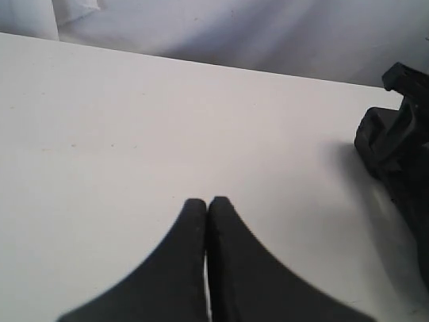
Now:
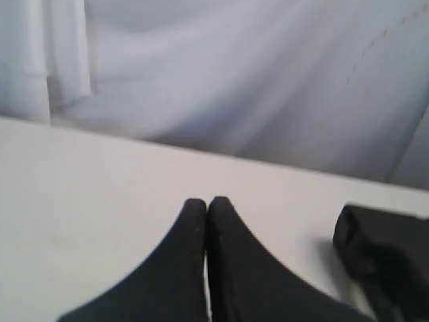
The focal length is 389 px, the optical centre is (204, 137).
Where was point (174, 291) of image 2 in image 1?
on the gripper
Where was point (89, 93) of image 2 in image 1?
[96, 7]
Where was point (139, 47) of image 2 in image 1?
out of view
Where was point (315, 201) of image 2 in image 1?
[336, 109]
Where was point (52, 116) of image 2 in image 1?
[60, 32]
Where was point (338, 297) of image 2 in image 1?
[358, 197]
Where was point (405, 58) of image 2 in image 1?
out of view
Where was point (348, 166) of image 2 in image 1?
[371, 76]
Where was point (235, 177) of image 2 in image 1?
[252, 87]
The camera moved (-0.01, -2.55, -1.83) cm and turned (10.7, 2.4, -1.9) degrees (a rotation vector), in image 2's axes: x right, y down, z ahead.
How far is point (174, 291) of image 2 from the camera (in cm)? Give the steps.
Same point in image 1: it moves with the camera, so can't triangulate
Depth by eye ~ 6.6 cm
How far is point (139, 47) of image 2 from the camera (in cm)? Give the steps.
Same point in image 1: out of view, so can't triangulate
Depth by eye ~ 84.0 cm
